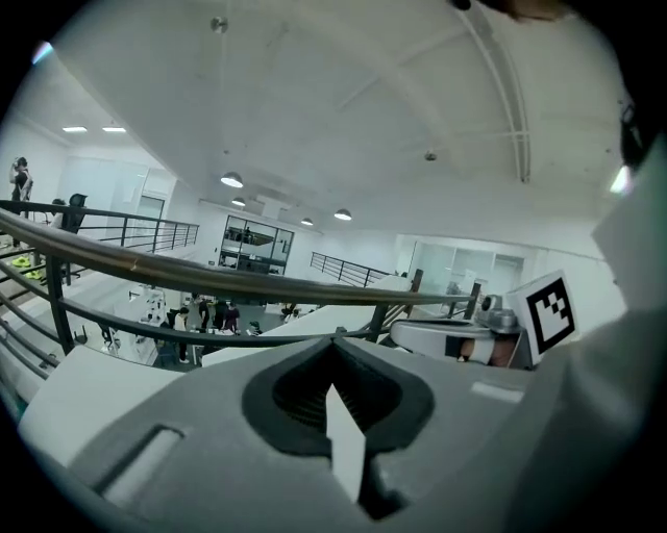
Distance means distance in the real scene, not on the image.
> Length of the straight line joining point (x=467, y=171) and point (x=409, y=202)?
1.77 m
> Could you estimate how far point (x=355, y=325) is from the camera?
2.90 m
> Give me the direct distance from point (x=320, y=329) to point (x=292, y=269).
5.61 m
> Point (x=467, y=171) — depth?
2.64 m
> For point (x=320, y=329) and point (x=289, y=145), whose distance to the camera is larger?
point (x=289, y=145)
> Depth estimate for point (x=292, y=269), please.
7.72 m
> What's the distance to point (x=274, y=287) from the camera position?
0.47 m
